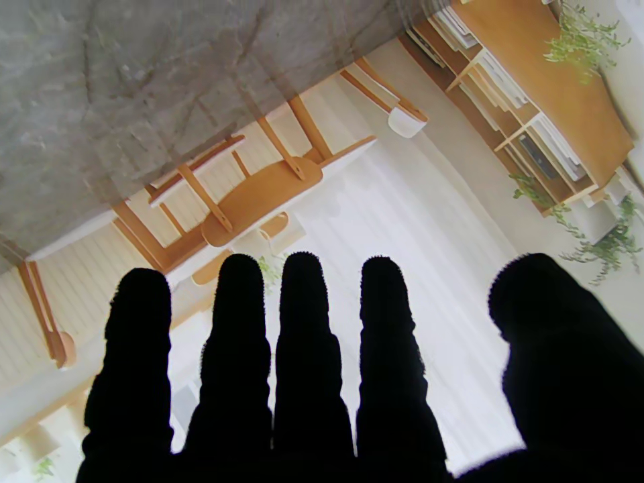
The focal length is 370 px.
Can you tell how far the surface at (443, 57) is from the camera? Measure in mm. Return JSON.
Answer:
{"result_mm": 552}
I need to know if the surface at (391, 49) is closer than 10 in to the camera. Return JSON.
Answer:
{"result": false}
